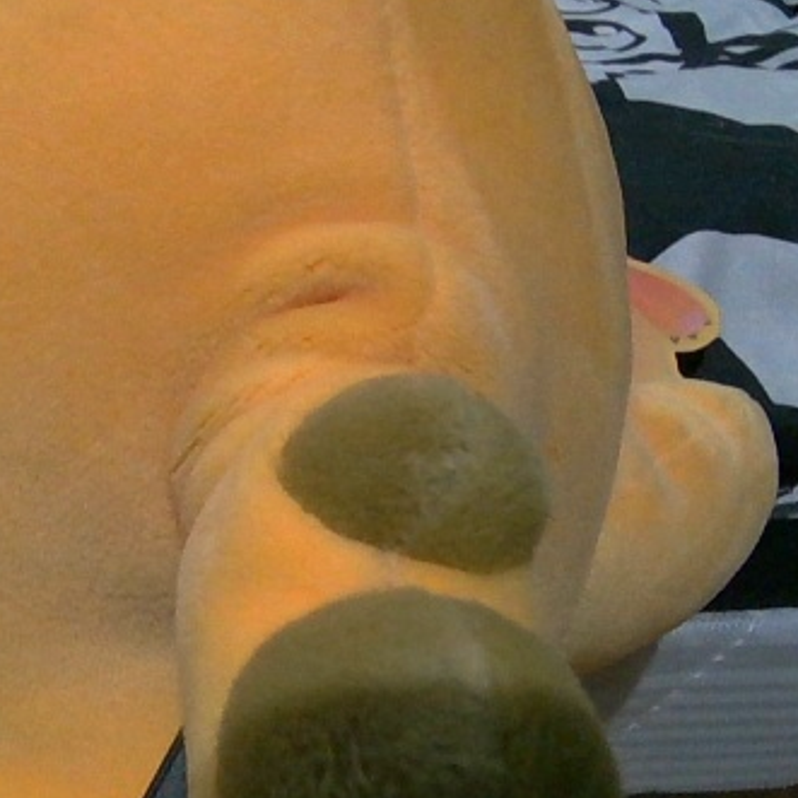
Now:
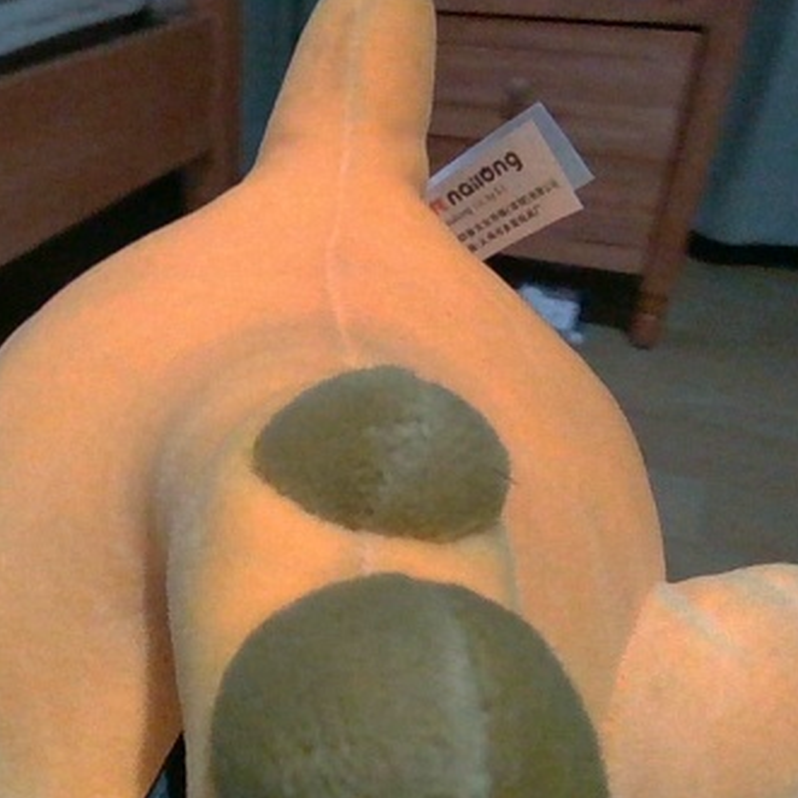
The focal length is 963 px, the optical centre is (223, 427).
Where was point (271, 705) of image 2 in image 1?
on the gripper
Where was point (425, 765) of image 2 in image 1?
on the gripper
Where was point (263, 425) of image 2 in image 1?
moved
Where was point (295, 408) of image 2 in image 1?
moved
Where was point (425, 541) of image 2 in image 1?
moved
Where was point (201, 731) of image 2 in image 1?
on the gripper
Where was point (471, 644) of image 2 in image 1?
on the gripper
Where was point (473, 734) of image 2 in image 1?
on the gripper
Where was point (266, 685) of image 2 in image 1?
on the gripper
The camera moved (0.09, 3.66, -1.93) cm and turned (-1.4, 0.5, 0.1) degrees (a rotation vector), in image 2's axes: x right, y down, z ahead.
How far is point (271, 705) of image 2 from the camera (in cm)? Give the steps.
In image 1: it moves with the camera, so can't triangulate
Depth ≈ 5.9 cm
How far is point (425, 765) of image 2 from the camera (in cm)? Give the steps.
In image 1: it moves with the camera, so can't triangulate
Depth ≈ 5.2 cm
